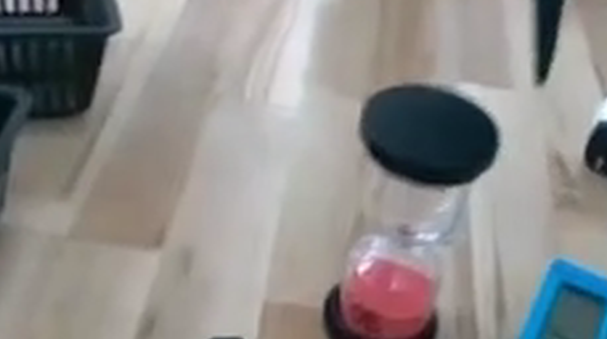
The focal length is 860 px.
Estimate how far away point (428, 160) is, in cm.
26.8
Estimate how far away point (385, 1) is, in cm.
55.8
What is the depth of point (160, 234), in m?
0.36
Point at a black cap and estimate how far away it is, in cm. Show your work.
Position in the image: (430, 133)
Opposite edges: (361, 136), (496, 136)
Apparent size = 496 - 361 = 135 px
Real size ≈ 4.6 cm
Depth = focal length × real size / apparent size = 860 × 4.6 / 135 = 29.3 cm
